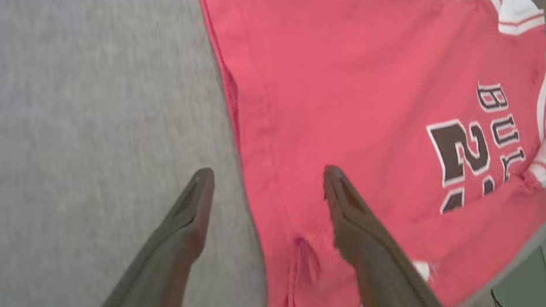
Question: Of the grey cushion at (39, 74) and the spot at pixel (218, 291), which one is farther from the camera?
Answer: The spot at pixel (218, 291).

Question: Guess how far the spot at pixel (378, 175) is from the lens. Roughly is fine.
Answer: Approx. 16 cm.

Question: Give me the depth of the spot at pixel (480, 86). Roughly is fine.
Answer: Approx. 24 cm.

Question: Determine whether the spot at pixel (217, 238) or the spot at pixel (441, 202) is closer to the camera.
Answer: The spot at pixel (217, 238).

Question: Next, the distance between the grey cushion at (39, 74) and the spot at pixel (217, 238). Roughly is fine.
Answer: Approx. 9 cm.

